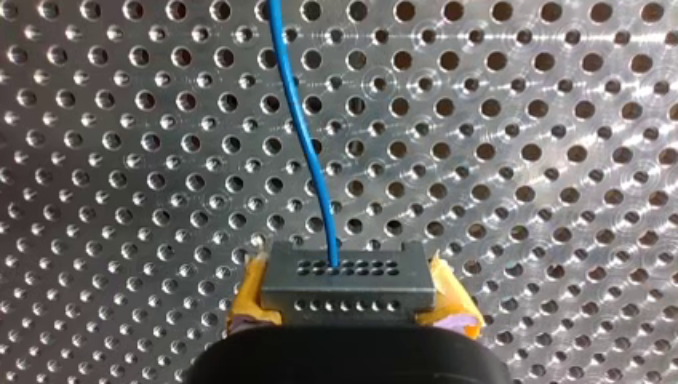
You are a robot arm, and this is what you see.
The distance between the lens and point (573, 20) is 20 cm.
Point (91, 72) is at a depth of 23 cm.
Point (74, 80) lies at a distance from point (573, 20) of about 23 cm.
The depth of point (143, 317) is 28 cm.
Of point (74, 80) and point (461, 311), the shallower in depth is point (461, 311).
